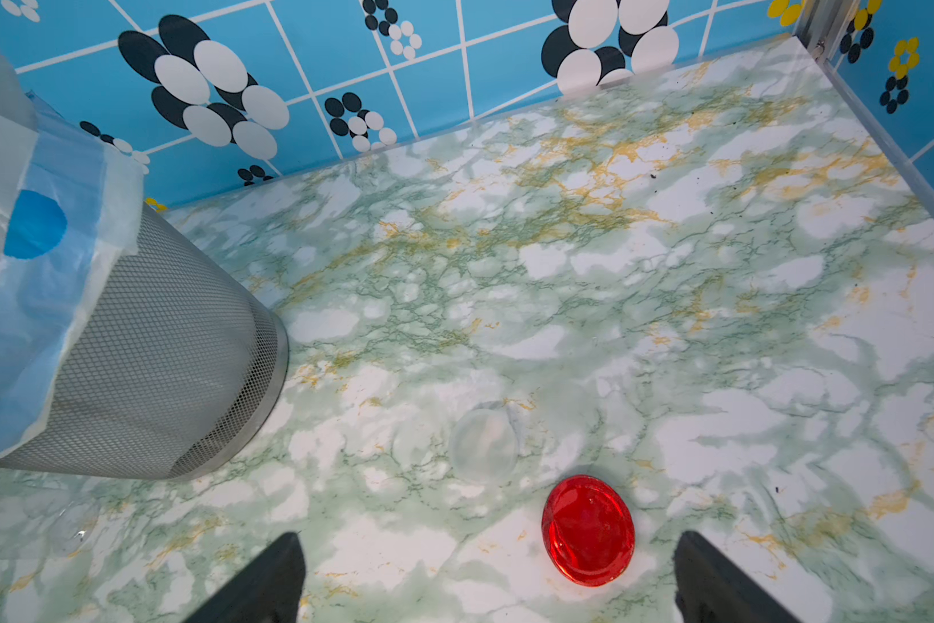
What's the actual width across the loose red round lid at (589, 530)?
Approx. 61 millimeters
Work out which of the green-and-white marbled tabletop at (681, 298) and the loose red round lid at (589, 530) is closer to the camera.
The loose red round lid
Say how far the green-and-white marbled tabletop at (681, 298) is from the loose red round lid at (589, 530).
Approx. 198 millimeters
